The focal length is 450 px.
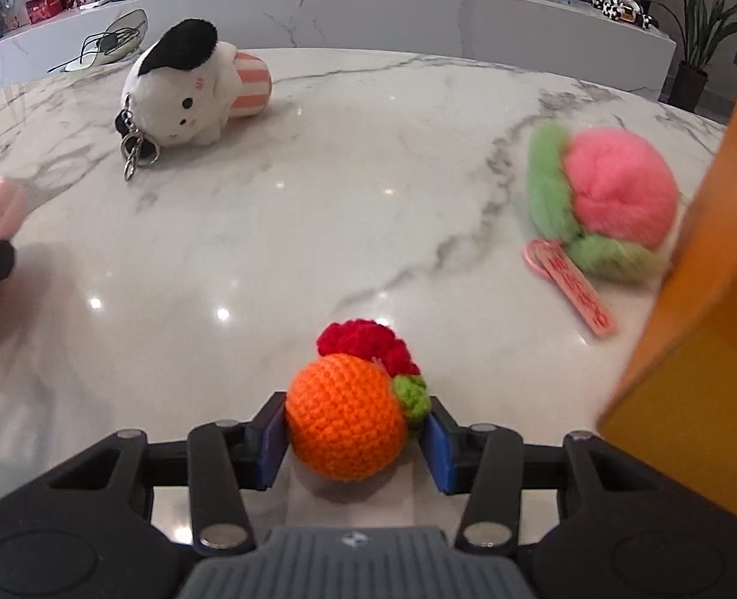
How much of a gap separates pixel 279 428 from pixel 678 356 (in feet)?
0.41

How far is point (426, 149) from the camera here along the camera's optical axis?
0.962 ft

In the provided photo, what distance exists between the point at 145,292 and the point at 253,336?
66 millimetres

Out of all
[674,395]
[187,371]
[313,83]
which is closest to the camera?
[674,395]

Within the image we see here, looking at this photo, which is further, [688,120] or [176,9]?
[176,9]

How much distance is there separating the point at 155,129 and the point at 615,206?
273mm

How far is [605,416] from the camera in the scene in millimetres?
160

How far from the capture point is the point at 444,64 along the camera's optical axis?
15.63 inches

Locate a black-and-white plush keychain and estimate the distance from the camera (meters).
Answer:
[185,93], 0.243 meters

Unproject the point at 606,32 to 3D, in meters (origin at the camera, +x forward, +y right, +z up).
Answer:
(1.114, 0.772, 0.858)

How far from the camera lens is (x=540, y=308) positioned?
0.21 metres

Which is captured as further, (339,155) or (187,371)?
(339,155)

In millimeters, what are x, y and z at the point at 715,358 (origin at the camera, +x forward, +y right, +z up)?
(107, 107, -18)

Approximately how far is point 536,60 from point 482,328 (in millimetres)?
1399

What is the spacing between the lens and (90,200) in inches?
10.04

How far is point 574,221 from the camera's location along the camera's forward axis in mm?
211

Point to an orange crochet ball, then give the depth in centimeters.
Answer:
(344, 423), 10.9 centimeters

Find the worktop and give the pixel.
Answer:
(365, 207)

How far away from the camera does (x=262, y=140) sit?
0.971ft

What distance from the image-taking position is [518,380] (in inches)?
7.23

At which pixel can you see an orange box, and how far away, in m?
[725,351], 0.103 m
